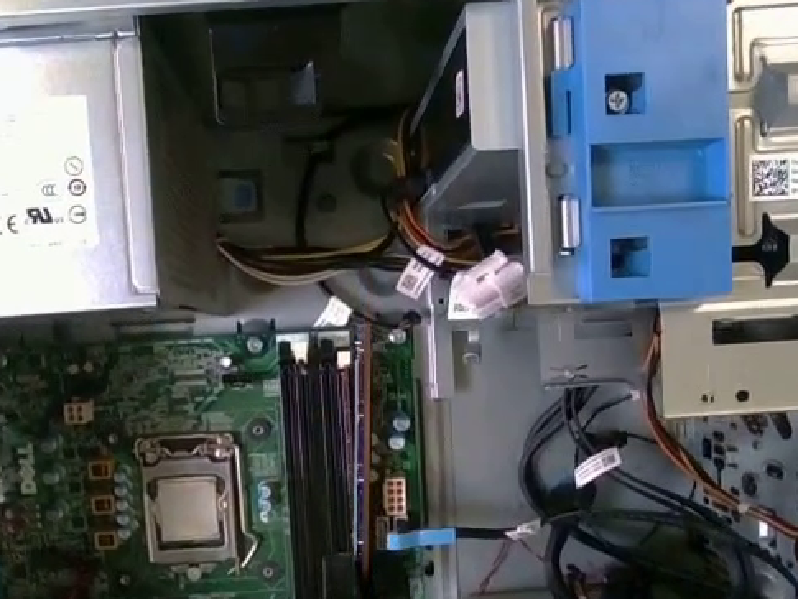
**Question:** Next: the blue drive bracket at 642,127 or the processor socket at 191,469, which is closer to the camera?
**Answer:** the blue drive bracket

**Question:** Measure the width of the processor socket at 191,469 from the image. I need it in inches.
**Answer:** roughly 2.0 in

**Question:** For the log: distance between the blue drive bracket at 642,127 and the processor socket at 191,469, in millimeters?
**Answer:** roughly 247 mm

